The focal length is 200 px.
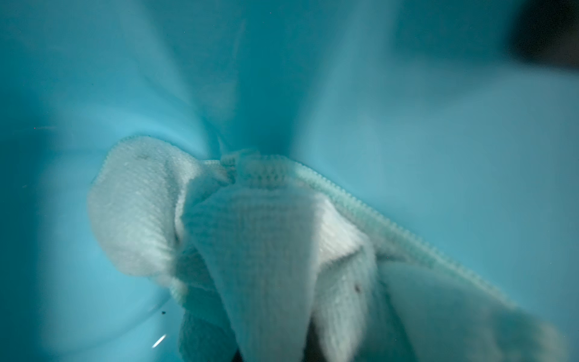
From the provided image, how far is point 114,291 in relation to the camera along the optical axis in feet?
0.354

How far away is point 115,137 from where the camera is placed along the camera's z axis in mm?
85

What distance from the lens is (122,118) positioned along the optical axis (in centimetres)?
8.2

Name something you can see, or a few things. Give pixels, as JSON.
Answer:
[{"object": "smooth blue inner wall", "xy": [407, 125]}, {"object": "cloth", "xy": [250, 234]}]

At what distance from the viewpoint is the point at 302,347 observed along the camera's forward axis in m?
0.067

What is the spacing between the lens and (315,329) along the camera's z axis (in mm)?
70

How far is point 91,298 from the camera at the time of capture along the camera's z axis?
102 mm
